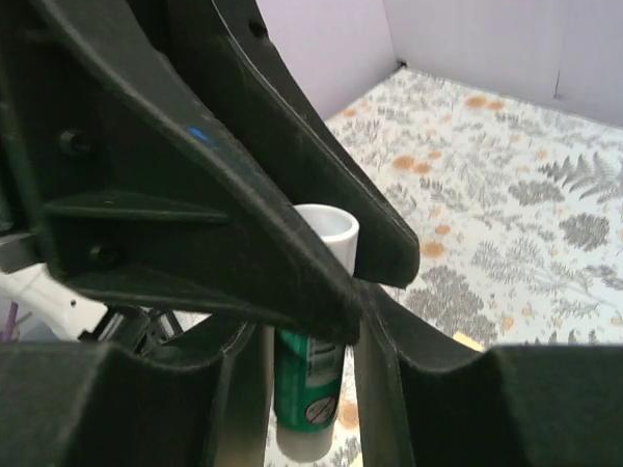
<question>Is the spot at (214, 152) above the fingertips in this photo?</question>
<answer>Yes.</answer>
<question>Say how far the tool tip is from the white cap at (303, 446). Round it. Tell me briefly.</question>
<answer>Around 6 cm to the white cap at (303, 446).</answer>
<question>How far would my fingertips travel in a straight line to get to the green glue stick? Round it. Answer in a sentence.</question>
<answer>The fingertips are 5 cm from the green glue stick.</answer>
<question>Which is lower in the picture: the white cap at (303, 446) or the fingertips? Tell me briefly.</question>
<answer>In the picture, the white cap at (303, 446) appears lower than the fingertips.</answer>
